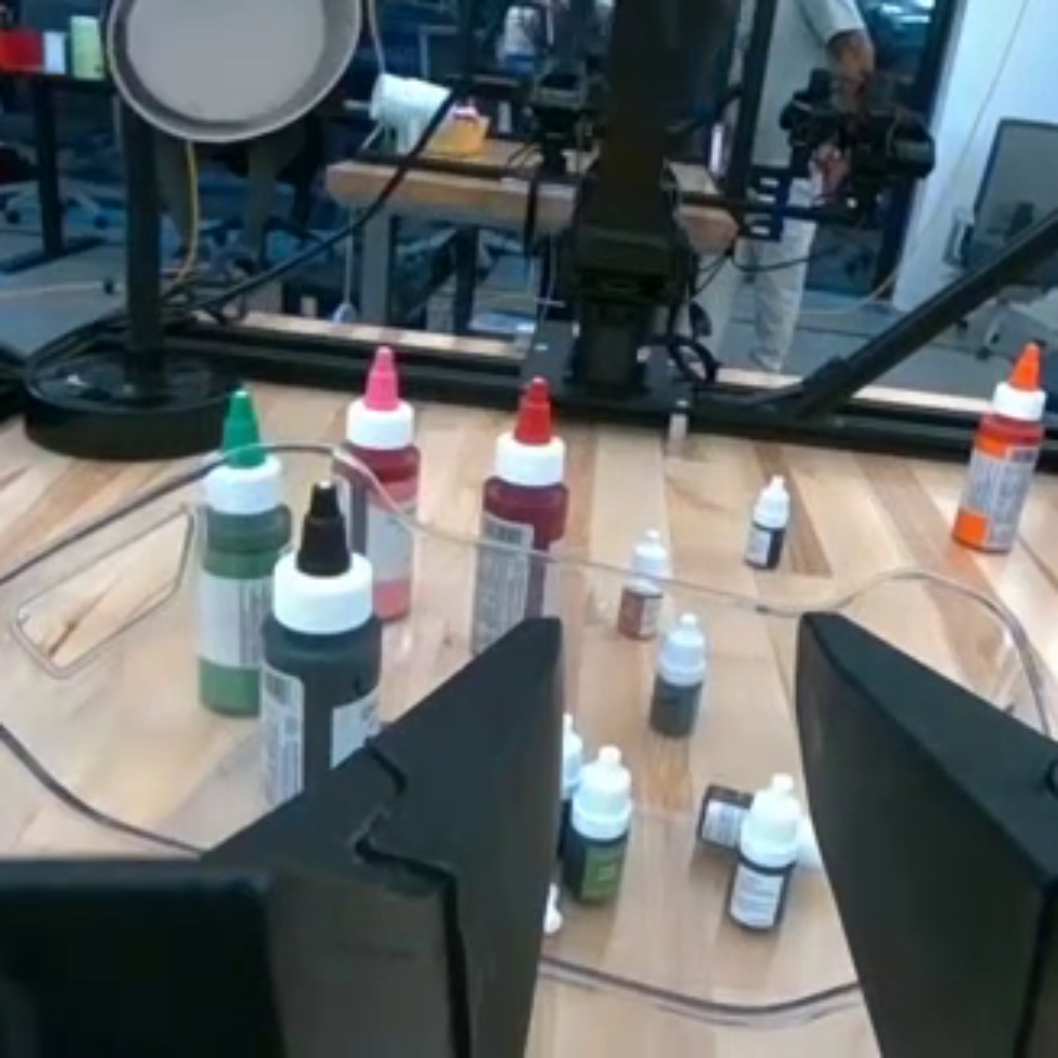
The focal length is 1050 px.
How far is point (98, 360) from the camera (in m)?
0.67
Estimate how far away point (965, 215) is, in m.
4.51
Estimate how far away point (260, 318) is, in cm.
84.2
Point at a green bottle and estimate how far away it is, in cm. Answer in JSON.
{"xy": [244, 490], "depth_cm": 36.5}
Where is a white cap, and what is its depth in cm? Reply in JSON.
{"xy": [603, 804], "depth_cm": 31.5}
